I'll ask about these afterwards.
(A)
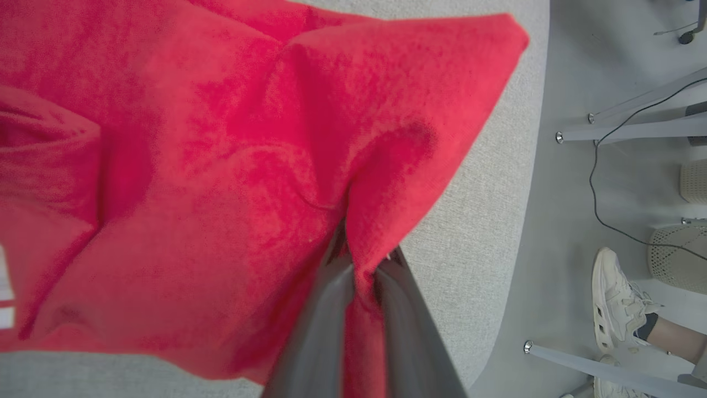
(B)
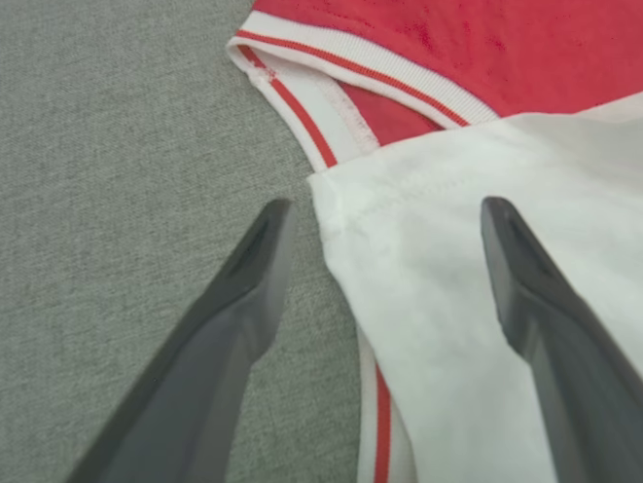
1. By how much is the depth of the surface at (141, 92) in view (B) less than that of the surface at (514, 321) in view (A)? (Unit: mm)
801 millimeters
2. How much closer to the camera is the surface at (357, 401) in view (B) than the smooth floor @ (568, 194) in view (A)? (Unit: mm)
877 millimeters
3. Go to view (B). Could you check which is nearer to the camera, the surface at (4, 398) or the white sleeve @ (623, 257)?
the white sleeve @ (623, 257)
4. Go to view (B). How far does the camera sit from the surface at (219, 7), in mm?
roughly 179 millimeters
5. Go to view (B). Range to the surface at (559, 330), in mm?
roughly 71 millimeters
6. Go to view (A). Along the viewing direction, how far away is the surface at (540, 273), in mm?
roughly 1031 millimeters
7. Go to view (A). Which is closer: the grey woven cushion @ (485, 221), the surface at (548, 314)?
the grey woven cushion @ (485, 221)
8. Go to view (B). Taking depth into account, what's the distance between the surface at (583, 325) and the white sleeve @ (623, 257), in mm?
roughly 69 millimeters
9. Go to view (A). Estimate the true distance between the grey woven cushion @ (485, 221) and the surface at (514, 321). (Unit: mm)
roughly 993 millimeters
